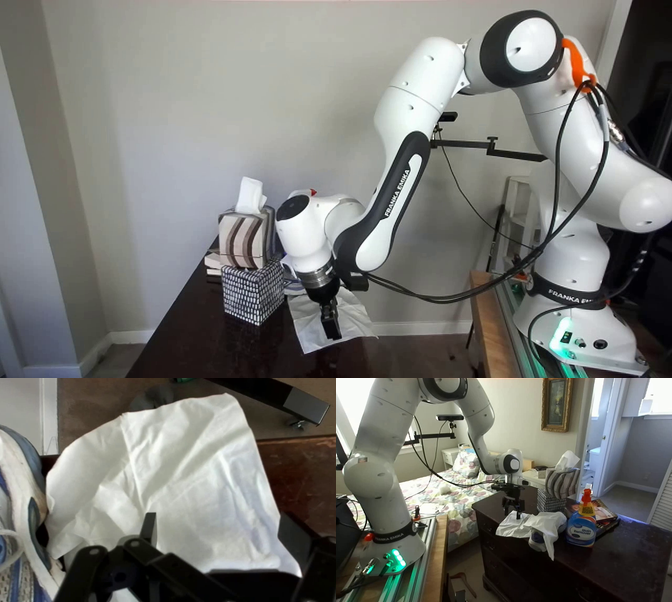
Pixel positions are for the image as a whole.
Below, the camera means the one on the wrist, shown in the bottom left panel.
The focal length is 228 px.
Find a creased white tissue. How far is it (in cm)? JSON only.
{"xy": [193, 477], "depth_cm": 18.1}
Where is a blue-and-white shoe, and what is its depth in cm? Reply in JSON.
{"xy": [24, 515], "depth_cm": 18.3}
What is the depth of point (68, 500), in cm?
20.4
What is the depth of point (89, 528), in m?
0.19
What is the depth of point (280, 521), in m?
0.16
